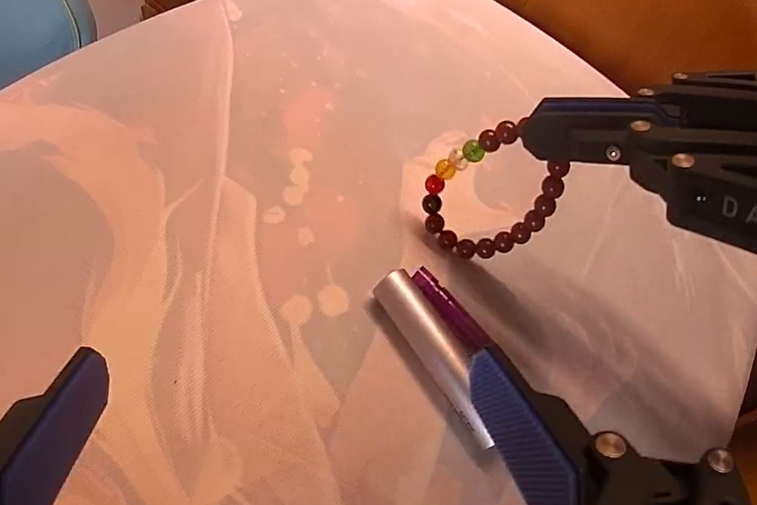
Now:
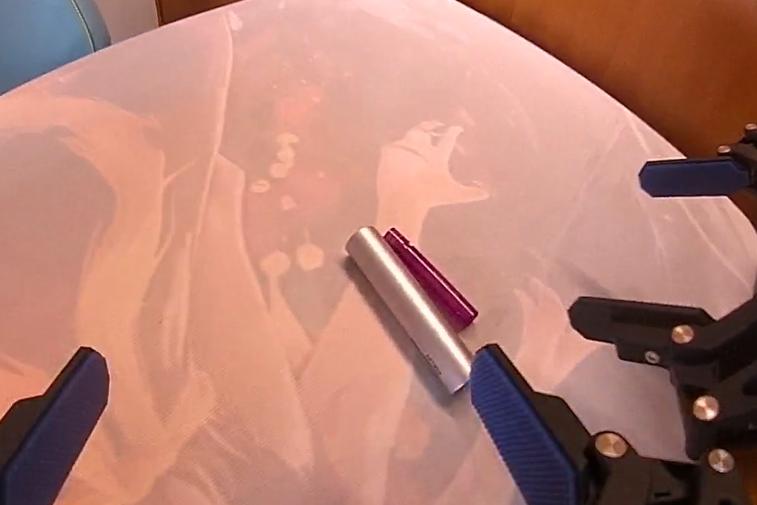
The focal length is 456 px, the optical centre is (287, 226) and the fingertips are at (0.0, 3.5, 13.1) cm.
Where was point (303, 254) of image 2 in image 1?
[326, 297]
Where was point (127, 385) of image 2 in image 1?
[145, 453]
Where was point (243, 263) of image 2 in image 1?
[260, 310]
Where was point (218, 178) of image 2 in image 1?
[227, 206]
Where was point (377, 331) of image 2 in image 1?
[408, 385]
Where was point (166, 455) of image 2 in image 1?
out of view
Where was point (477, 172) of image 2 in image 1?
[503, 192]
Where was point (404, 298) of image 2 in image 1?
[435, 348]
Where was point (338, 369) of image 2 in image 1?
[367, 427]
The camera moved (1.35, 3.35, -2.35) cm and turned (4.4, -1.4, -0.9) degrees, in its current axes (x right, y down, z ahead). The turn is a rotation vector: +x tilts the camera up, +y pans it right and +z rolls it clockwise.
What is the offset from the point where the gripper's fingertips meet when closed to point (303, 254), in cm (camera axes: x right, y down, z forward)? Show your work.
Same point in image 1: (326, 297)
Lens distortion: small
Without the rotation = (326, 297) rotated by (-4.4, 1.4, 0.9) degrees = (337, 334)
Parallax in y = 334 - 254 = 80 px
Pixels from centre = 334 - 226 = 108 px
Depth = (focal length × move down - pixels from centre × move ahead) / parallax = (456 × 3.35 - 108 × (-2.35)) / 80 = (1527.6 - (-253.8)) / 80 = 1781.4 / 80 = 22.3 cm
Right of the camera = (x - centre x) × depth / focal length = (303 - 287) × 22.3 / 456 = 0.8 cm
Down from the camera = (y - centre y) × depth / focal length = (254 - 226) × 22.3 / 456 = 1.4 cm
Offset = (right, down, depth) - fingertips = (0.8, 1.4, 22.3) - (0.0, 3.5, 13.1) = (0.8, -2.1, 9.2) cm
Between the fingers? no
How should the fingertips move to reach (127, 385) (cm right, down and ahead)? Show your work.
Same point in image 1: (145, 453)
Lens distortion: too large to triangulate
Depth ≈ 17.4 cm
Right of the camera ≈ -6.7 cm
Down from the camera ≈ 6.6 cm
Offset = (right, down, depth) - fingertips = (-6.7, 6.6, 17.4) - (0.0, 3.5, 13.1) = (-6.7, 3.1, 4.3) cm
Between the fingers? no
